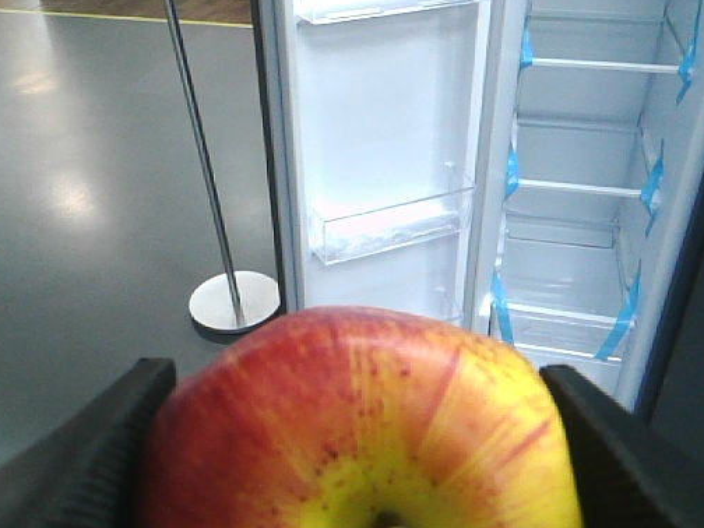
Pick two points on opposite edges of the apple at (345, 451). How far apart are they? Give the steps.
Physical span ≈ 5.8 cm
Edges: (145, 451), (567, 451)
Span in the image = 567 - 145 = 422 px
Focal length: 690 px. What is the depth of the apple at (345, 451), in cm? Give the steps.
Depth = focal length · physical span / span in the image = 690 · 5.8 / 422 = 9.5 cm
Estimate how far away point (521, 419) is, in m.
0.10
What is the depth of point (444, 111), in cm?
111.4
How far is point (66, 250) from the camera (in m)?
2.39
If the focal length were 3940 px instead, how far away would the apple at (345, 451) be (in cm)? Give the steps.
Depth = focal length · physical span / span in the image = 3940 · 5.8 / 422 = 54.2 cm
